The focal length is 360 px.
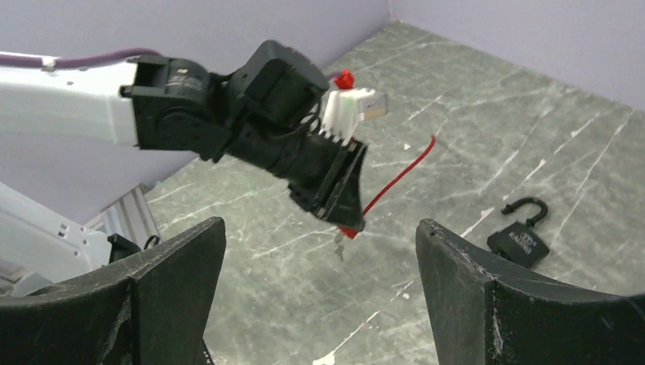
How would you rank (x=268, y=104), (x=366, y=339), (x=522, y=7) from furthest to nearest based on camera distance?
(x=522, y=7)
(x=366, y=339)
(x=268, y=104)

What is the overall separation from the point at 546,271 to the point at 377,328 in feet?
0.717

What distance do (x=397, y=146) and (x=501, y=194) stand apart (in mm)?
190

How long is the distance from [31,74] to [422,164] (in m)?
0.493

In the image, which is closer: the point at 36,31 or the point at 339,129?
the point at 339,129

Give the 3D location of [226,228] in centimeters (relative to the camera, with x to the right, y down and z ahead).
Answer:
(-16.5, 7.9, 62.9)

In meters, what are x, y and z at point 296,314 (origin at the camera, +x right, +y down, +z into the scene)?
(-0.035, 0.182, 0.495)

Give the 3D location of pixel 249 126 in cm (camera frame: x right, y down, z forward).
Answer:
(-6.9, -5.3, 34.1)

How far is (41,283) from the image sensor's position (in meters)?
0.583

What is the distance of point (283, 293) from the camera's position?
52.0 cm

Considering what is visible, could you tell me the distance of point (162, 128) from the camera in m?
0.307

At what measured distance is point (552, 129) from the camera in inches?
21.41

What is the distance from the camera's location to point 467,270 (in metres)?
0.088

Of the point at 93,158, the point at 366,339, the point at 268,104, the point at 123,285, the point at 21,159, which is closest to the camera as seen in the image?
the point at 123,285

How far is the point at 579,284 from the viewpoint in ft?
1.338

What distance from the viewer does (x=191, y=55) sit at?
2.243 ft

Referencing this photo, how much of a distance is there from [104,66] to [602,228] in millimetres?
571

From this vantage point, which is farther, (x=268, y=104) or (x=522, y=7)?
(x=522, y=7)

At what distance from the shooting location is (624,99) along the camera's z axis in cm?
52.9

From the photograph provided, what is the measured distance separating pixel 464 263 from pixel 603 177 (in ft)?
1.700

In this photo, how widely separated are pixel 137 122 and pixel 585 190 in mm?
540

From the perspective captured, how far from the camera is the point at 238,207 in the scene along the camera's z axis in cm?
65.0

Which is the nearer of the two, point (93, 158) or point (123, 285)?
point (123, 285)
